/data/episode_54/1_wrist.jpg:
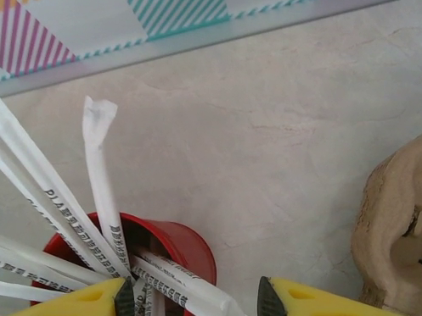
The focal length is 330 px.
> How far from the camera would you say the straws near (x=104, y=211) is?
0.179m
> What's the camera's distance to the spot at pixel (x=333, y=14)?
0.331m
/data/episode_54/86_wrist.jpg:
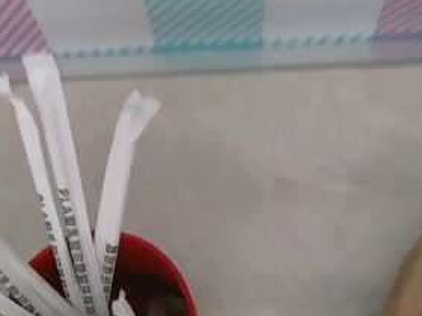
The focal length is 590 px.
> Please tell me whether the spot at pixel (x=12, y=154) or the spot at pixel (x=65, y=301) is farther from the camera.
the spot at pixel (x=12, y=154)
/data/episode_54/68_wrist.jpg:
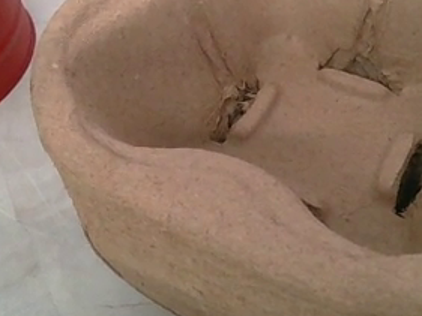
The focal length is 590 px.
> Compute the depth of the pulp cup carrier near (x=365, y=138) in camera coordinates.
0.142m
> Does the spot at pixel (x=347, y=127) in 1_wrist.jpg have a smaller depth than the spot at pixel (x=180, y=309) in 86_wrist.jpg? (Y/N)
Y
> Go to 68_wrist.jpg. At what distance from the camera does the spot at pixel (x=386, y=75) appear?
0.150m
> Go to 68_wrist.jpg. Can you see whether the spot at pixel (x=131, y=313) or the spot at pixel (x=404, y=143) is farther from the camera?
the spot at pixel (x=131, y=313)
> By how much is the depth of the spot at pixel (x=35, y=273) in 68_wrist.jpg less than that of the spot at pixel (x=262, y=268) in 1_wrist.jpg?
0.096m
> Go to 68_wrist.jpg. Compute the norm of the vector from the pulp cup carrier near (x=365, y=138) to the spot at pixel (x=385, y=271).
0.066m
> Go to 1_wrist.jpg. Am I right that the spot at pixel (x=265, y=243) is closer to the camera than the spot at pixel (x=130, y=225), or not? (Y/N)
N
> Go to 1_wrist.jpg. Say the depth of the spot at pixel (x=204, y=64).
0.331m
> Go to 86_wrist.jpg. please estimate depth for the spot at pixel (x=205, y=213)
0.422m
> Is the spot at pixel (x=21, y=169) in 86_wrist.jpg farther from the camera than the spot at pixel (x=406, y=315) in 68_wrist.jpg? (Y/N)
Y
